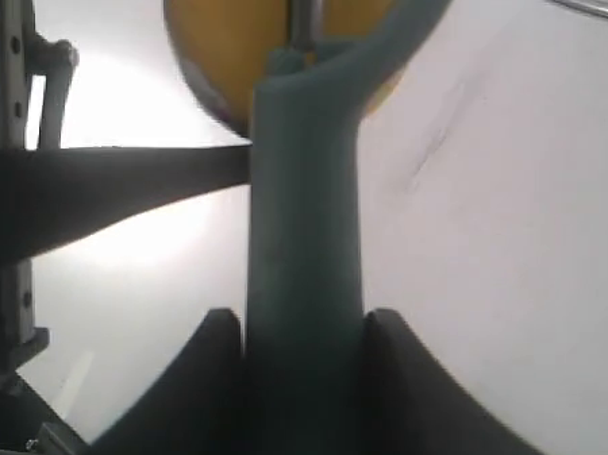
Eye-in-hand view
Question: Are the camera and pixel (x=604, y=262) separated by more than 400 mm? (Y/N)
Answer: N

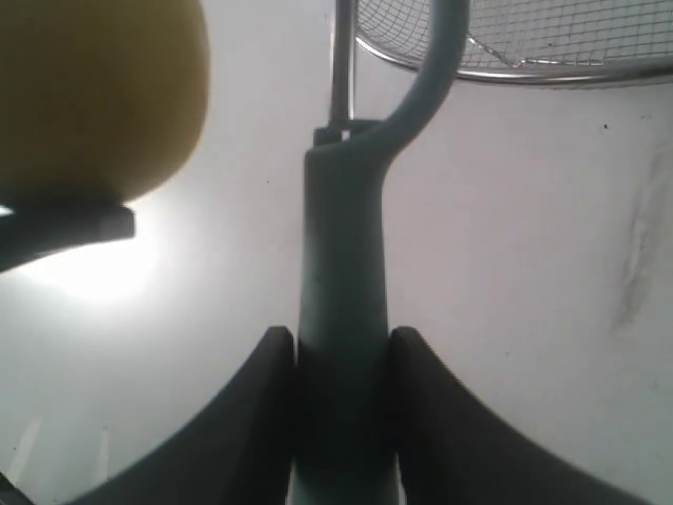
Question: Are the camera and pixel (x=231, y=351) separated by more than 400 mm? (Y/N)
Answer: N

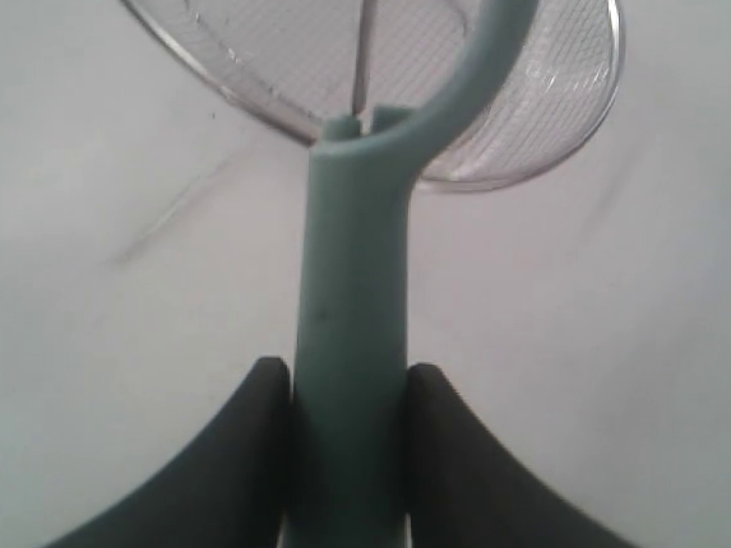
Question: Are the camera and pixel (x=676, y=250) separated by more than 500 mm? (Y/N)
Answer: N

